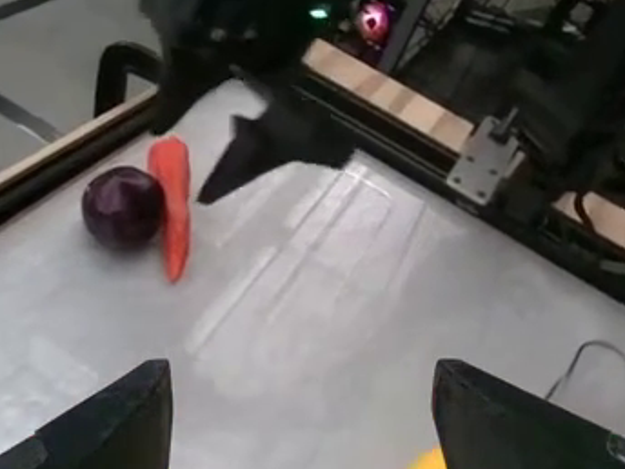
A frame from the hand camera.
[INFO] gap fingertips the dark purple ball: 0.375 m
